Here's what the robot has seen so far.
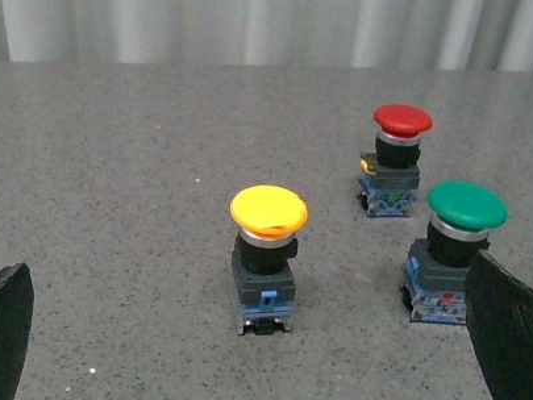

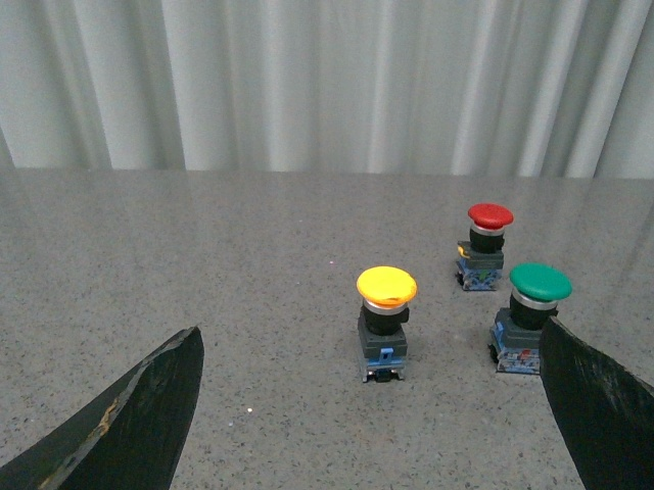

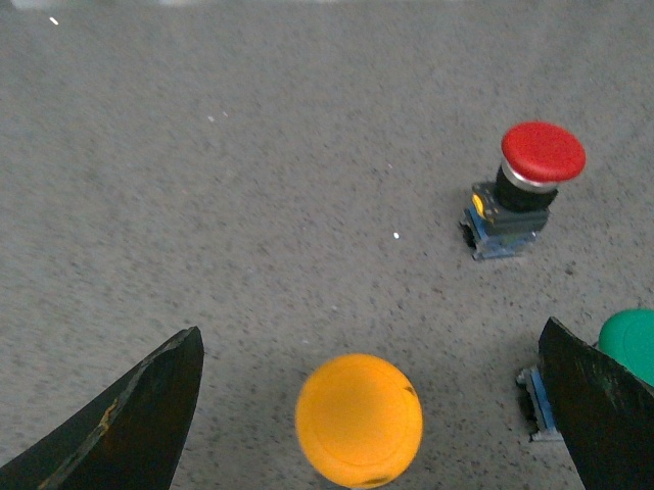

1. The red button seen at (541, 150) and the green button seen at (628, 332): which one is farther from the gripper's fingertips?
the red button
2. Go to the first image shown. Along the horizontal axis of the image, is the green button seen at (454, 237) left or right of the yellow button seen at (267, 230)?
right
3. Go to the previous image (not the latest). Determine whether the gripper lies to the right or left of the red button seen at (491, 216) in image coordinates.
left
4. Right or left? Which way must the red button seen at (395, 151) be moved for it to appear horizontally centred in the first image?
left
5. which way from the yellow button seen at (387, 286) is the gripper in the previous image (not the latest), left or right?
left
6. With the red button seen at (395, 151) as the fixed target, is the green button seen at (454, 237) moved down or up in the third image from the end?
up
